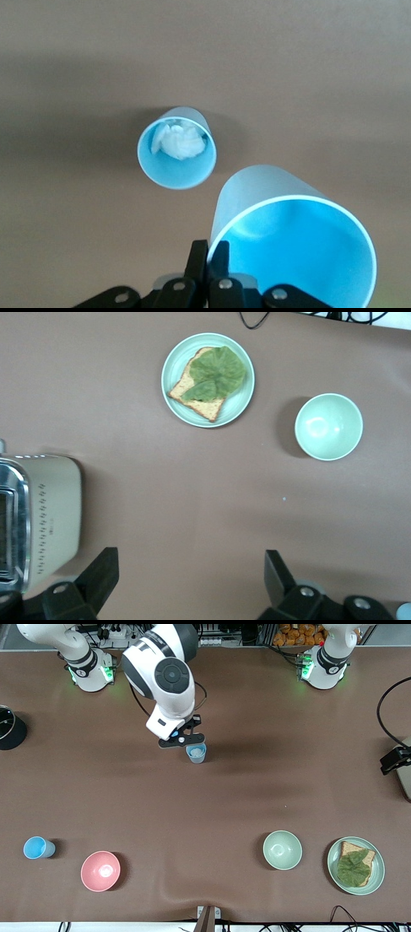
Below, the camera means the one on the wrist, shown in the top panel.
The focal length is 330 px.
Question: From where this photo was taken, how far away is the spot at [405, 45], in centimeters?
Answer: 34.7 cm

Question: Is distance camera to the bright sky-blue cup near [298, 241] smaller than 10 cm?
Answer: nope

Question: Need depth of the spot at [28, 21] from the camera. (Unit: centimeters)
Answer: 36.0 cm

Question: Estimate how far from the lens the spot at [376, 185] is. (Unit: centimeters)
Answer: 41.2 cm

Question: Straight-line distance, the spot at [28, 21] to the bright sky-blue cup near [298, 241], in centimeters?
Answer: 35.5 cm

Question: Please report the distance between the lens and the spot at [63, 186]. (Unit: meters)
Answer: 0.429 m

